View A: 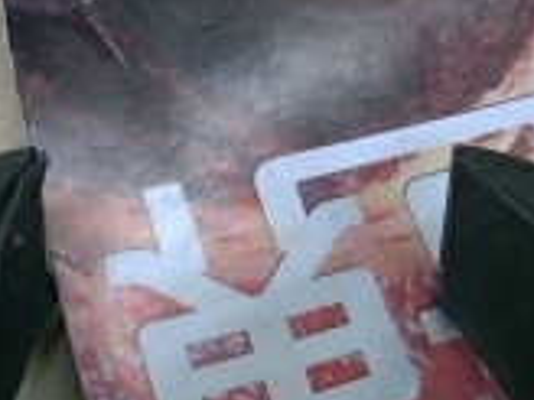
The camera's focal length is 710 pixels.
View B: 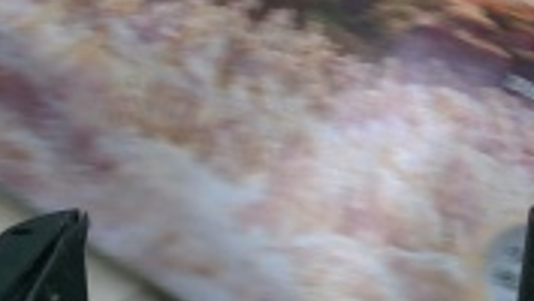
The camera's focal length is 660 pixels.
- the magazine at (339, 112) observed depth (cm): 13.7
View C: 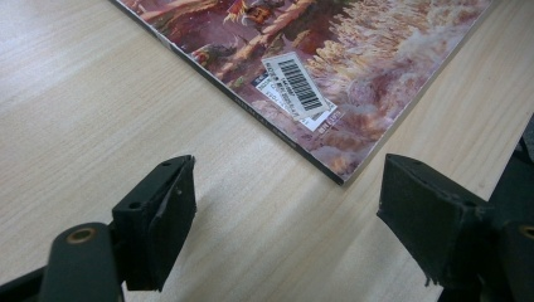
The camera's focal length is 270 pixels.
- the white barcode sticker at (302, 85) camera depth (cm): 13.7
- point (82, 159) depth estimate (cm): 11.9
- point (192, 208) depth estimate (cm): 9.6
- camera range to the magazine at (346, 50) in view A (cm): 11.1
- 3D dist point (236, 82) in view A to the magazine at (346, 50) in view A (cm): 2.0
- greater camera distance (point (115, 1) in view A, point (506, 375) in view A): point (115, 1) in view A
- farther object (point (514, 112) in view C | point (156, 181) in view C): point (514, 112) in view C
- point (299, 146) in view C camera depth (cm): 12.3
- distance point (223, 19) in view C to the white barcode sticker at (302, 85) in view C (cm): 6.2
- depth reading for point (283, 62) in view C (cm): 14.3
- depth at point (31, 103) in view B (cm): 13.6
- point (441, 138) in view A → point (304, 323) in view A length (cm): 3.5
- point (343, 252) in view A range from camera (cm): 9.7
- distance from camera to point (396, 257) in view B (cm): 12.4
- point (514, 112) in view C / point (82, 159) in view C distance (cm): 21.6
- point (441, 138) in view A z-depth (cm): 10.6
